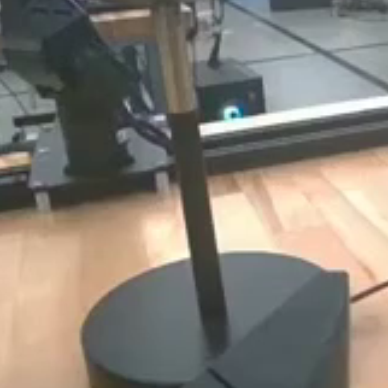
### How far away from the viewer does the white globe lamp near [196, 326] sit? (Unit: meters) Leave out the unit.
0.453

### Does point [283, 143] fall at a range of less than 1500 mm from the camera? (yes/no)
Yes.

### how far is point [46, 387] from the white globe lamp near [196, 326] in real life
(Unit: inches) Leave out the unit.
3.7

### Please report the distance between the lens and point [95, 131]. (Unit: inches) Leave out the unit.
29.7

